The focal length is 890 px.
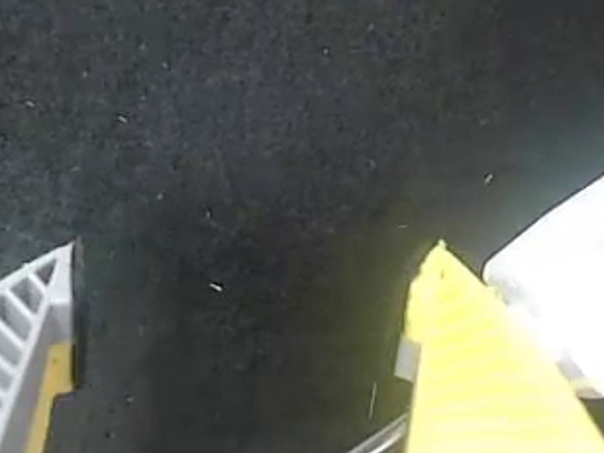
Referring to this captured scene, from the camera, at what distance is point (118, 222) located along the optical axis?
0.15m

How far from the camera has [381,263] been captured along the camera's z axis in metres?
0.16

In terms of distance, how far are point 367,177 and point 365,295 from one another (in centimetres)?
2.0

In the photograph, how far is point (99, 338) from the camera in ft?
0.49

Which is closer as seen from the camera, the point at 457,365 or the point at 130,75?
the point at 457,365

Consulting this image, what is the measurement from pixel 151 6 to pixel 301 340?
0.06m

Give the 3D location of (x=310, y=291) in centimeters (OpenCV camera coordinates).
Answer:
(0.1, 1.1, 15.6)

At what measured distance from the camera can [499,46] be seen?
0.536 feet

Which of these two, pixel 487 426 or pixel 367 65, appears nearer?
pixel 487 426

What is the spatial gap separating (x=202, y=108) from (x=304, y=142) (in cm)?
1.9

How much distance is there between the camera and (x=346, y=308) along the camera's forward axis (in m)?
0.16

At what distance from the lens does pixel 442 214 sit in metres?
0.16

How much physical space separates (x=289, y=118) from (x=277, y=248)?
0.074 ft

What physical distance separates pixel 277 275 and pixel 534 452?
66mm

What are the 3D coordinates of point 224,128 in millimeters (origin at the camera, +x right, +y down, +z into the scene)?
(-13, -17, 153)

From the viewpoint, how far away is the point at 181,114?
0.497 ft

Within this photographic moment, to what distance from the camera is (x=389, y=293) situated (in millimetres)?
159

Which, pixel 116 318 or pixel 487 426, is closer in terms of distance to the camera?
pixel 487 426

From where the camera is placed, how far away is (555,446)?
0.320 ft

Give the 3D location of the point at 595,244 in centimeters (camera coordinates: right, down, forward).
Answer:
(4.7, 0.2, 15.4)

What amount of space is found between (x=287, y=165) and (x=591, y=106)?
0.06 m
